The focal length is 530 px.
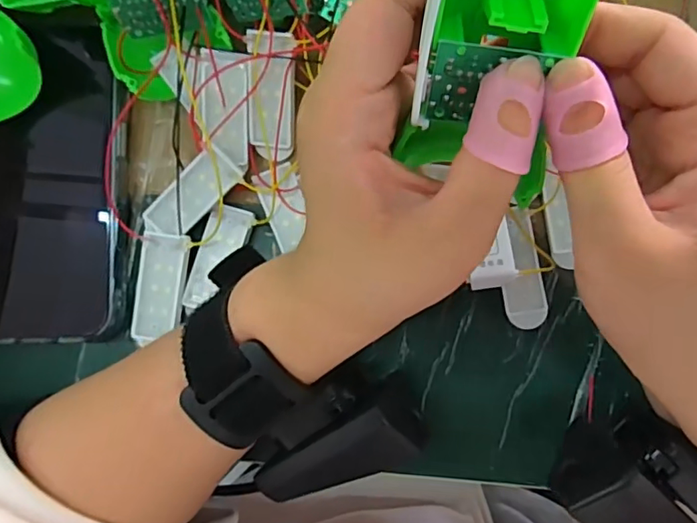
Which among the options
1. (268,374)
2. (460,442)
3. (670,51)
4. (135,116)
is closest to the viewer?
(670,51)

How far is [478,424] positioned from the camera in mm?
251

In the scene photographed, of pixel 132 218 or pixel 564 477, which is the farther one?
pixel 132 218

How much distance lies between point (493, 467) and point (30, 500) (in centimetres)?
18.0

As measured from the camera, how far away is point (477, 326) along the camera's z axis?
25.4 centimetres

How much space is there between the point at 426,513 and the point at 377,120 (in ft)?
1.00

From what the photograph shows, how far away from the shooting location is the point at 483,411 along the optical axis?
0.25m

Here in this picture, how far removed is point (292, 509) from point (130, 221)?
210 millimetres

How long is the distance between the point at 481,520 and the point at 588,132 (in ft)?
1.07

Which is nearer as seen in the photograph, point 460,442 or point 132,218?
point 460,442

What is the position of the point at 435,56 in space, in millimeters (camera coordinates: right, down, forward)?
(24, -54, 137)

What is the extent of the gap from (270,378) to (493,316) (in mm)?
116

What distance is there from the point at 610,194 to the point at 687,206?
0.02 m

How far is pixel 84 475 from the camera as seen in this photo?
0.702ft

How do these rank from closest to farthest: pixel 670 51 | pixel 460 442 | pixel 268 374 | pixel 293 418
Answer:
pixel 670 51 → pixel 268 374 → pixel 293 418 → pixel 460 442

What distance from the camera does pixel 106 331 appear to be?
0.899ft

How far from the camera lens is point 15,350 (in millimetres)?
311

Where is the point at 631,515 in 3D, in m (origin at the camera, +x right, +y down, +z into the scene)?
(0.111, 0.100, 0.197)

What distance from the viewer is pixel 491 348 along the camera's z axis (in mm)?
252

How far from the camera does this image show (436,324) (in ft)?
0.84

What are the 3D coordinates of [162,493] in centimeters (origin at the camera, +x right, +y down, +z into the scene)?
(-6.9, 9.0, 22.7)

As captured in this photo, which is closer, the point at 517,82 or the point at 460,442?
the point at 517,82

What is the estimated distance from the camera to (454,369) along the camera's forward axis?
0.26 meters
